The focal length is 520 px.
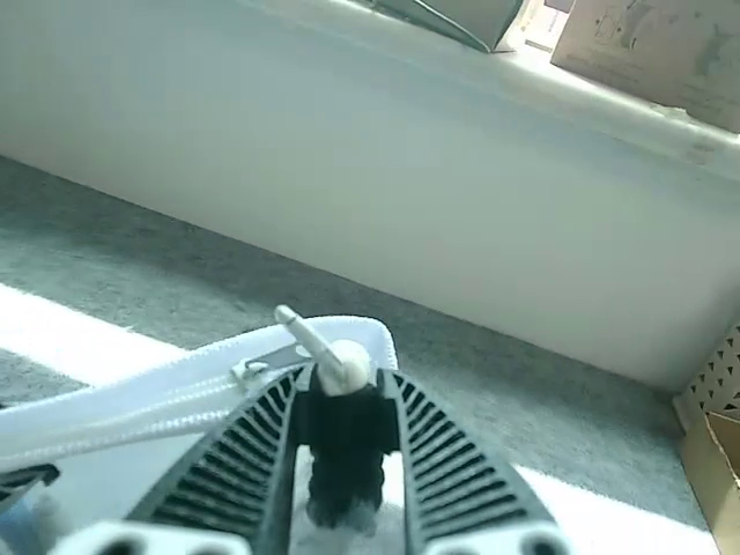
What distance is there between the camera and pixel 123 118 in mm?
542

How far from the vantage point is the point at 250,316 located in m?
0.481

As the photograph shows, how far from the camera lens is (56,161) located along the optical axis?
0.583 m

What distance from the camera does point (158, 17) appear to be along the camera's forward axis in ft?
1.582

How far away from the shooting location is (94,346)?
0.401 m

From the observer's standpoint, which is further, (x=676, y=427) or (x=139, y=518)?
(x=676, y=427)

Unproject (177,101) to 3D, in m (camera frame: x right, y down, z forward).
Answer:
(-0.203, -0.176, 0.520)

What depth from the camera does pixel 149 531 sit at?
0.071m

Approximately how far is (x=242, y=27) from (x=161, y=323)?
10.71 inches

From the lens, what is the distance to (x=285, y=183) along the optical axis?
0.539 metres

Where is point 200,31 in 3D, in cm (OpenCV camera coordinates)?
(-16.7, -22.6, 48.0)

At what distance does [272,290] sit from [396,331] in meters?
0.131

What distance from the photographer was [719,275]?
490 mm

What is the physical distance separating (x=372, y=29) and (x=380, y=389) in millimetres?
385

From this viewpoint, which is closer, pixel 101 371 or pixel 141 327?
pixel 101 371

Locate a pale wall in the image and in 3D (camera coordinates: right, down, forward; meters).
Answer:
(347, 174), at (-0.035, -0.104, 0.520)

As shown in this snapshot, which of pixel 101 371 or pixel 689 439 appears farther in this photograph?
pixel 689 439

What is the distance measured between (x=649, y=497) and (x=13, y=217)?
0.629m

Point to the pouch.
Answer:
(174, 392)
